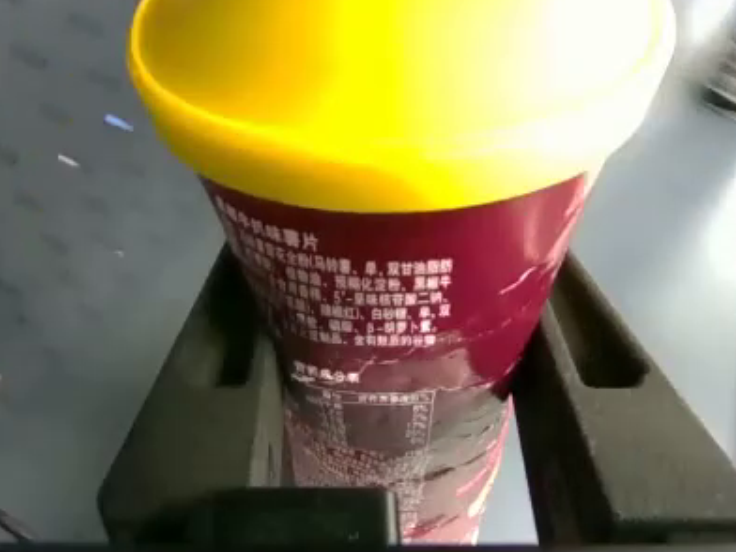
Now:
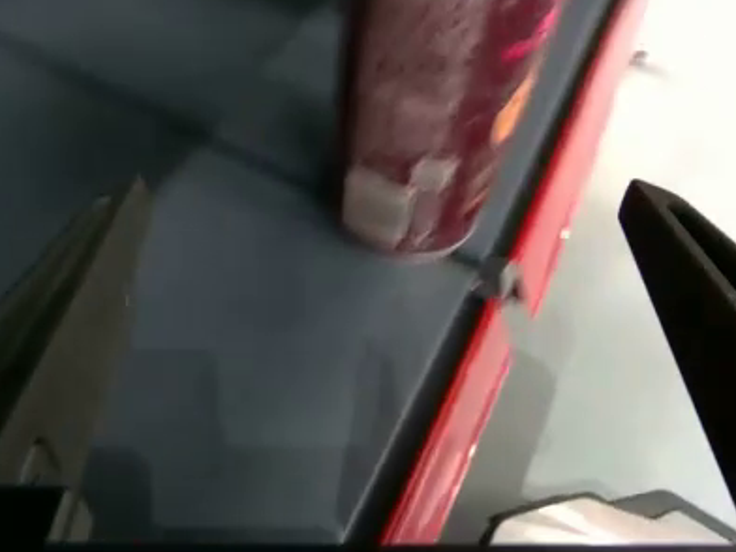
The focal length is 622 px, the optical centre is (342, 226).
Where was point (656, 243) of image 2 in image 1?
on the gripper
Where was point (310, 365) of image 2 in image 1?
out of view
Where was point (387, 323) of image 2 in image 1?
out of view
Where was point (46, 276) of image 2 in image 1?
on the gripper
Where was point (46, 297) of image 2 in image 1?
on the gripper
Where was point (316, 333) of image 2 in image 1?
out of view
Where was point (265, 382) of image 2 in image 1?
out of view
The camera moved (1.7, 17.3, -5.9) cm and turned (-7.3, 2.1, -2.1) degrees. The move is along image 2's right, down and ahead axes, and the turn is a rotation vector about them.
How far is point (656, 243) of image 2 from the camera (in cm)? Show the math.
Same point in image 1: it moves with the camera, so can't triangulate
Depth by eye ≈ 11.3 cm
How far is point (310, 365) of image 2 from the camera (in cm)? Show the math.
Same point in image 1: out of view, so can't triangulate
Depth by eye ≈ 22.6 cm
